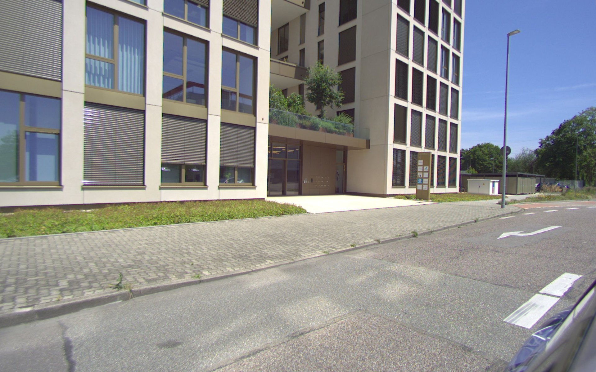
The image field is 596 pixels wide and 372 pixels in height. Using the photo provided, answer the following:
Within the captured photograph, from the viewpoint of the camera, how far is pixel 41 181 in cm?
1060

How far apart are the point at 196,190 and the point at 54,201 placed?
5.11 metres

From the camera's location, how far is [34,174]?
34.6 feet

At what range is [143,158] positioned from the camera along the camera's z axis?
498 inches

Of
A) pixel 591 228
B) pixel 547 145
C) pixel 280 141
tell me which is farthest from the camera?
pixel 547 145

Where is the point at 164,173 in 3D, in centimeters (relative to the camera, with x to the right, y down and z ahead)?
(-569, -38, 1360)

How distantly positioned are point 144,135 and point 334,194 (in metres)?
16.7

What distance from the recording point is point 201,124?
14182mm

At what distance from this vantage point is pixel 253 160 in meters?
16.1

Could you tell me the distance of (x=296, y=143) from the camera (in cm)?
2355

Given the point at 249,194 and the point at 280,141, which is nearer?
the point at 249,194

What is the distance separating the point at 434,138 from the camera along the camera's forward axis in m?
29.6

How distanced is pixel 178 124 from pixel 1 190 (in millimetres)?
6286

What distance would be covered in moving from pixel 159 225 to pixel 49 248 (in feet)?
9.72

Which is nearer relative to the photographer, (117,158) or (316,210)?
(117,158)

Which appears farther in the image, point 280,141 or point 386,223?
point 280,141

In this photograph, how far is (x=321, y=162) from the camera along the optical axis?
2517 centimetres

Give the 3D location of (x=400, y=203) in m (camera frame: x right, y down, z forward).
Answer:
(6.61, 1.24, 19.06)

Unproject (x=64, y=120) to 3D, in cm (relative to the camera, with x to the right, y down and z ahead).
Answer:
(-803, -211, 1077)

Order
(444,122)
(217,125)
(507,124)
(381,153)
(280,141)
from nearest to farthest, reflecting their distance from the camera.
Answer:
(217,125)
(507,124)
(280,141)
(381,153)
(444,122)

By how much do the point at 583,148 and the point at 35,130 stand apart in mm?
85240

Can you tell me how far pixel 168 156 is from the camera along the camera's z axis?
13.2 m

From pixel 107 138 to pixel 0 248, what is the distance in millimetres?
6519
